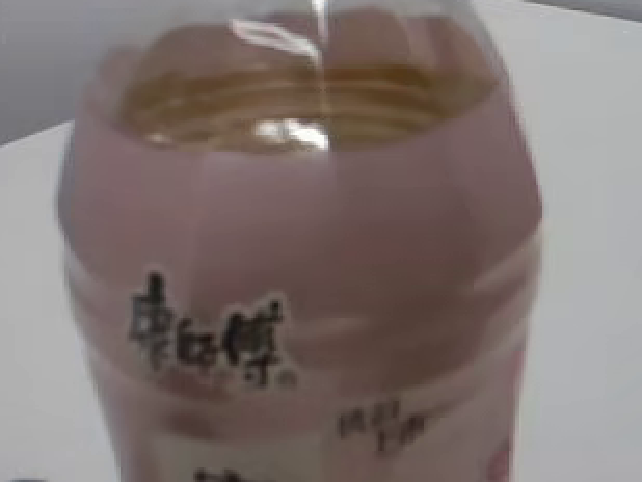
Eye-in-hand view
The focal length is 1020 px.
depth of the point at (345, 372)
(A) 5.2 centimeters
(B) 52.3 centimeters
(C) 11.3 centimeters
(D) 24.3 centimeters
C

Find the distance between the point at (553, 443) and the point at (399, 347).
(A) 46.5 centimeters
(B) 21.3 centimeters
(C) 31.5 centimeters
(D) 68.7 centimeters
B

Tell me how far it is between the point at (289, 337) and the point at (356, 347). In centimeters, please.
0.7 centimeters.

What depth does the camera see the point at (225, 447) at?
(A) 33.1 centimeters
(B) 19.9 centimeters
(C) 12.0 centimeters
C

